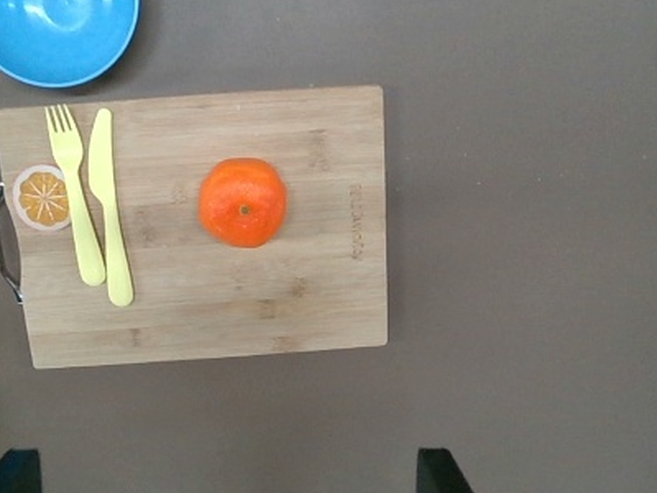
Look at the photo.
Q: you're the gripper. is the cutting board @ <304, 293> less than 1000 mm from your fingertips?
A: yes
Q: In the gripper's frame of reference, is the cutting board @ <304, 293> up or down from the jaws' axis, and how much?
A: down 39 mm
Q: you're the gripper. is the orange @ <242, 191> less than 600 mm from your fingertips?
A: yes
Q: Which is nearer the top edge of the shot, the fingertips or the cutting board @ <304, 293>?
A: the cutting board @ <304, 293>
